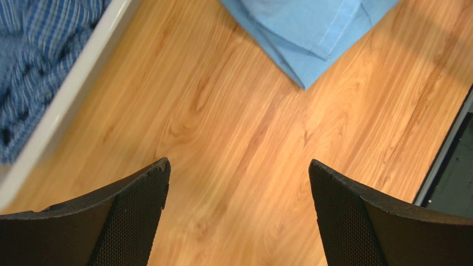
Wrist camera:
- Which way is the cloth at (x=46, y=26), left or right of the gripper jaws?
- From what I can see, left.
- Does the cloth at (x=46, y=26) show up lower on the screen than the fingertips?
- No.
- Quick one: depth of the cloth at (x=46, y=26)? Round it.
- Maybe 19 cm.
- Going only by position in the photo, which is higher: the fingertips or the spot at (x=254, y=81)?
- The spot at (x=254, y=81) is higher in the photo.
